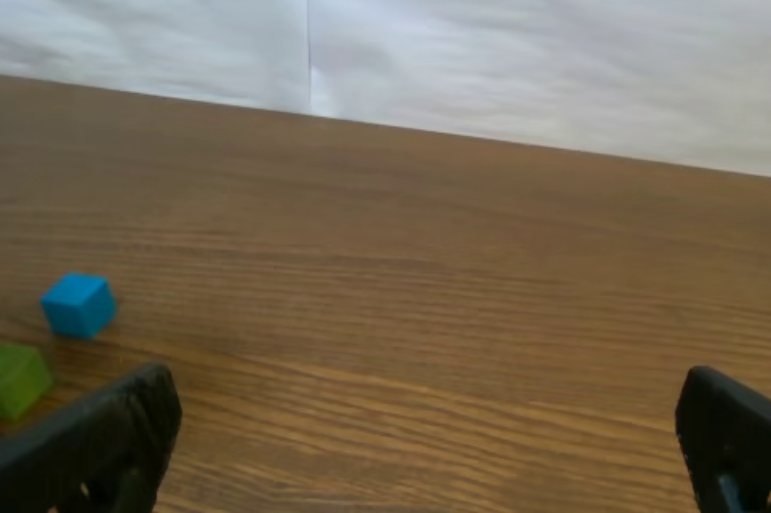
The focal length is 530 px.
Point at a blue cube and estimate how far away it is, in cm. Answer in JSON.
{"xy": [80, 307], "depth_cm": 31.3}
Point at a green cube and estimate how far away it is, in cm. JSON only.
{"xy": [2, 379], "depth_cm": 25.7}
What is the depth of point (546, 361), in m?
0.335
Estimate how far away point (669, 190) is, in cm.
55.2
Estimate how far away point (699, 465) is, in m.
0.090
